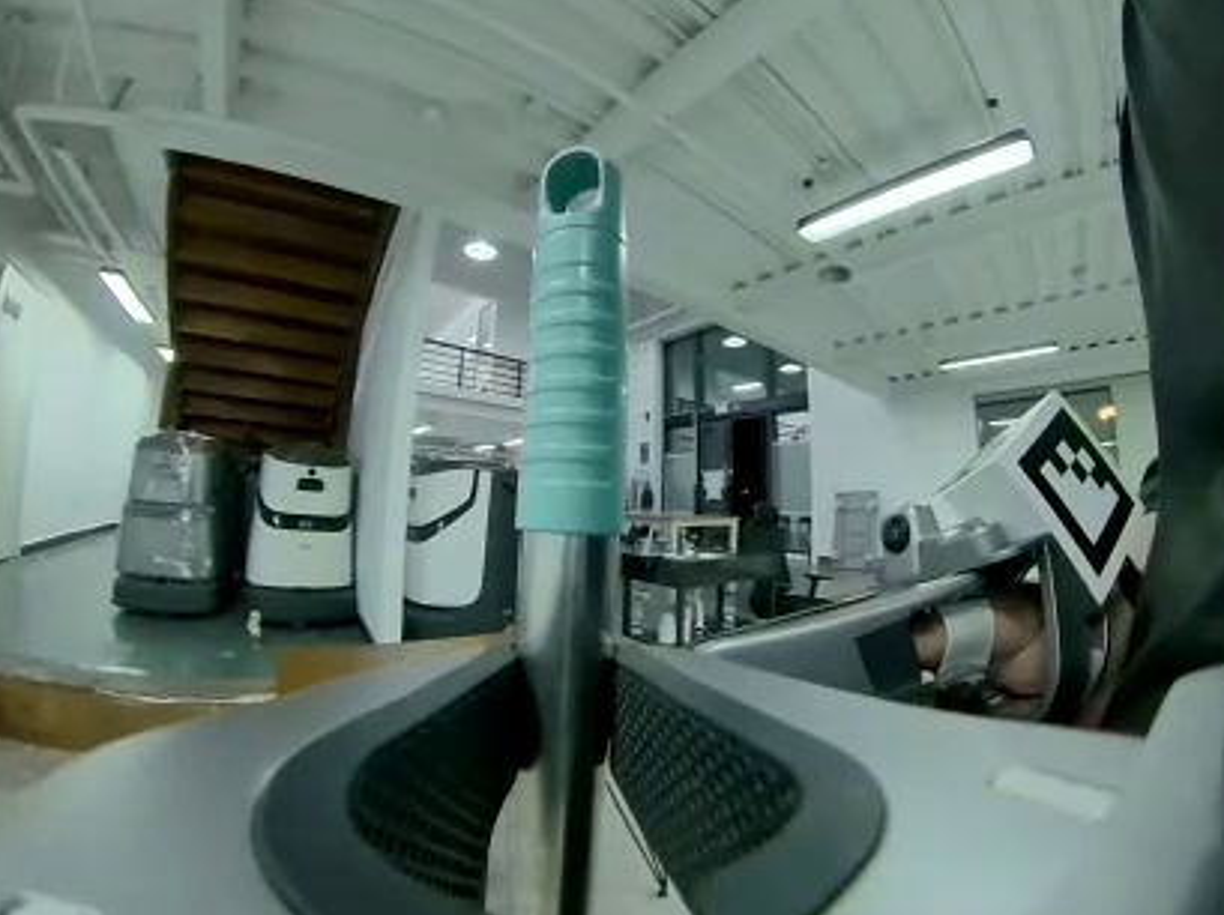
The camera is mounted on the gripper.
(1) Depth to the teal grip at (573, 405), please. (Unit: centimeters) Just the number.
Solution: 9.9
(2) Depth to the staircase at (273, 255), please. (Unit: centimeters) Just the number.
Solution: 232.5
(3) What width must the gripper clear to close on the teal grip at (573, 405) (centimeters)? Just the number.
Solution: 2.1
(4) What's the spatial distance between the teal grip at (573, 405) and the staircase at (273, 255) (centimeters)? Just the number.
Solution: 297.0
